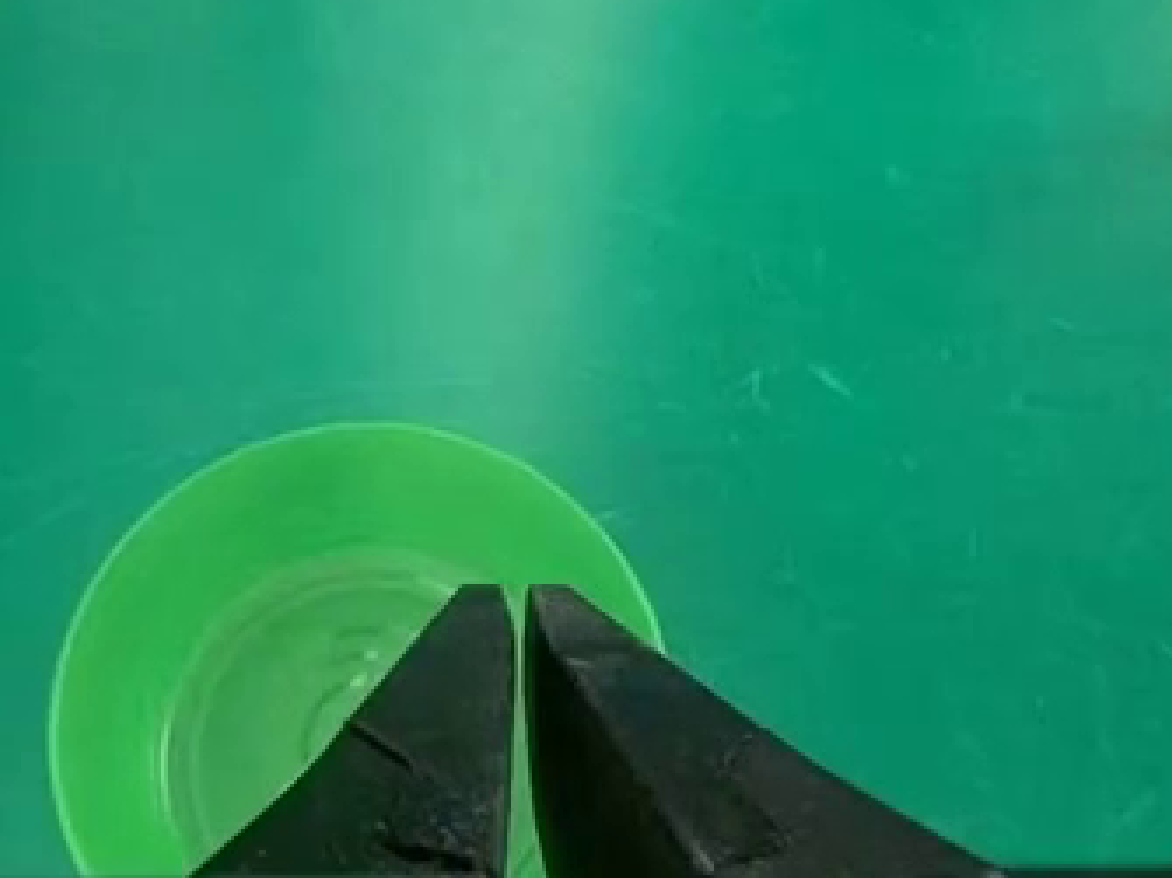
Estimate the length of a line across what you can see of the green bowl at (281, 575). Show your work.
Actual size: about 11.8 cm
Edges: (49, 741), (561, 490)
Size in pixels = sqrt((561 - 49)^2 + (741 - 490)^2) = 570 px
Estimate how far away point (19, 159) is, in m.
0.362
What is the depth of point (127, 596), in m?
0.243
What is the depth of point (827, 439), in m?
0.304
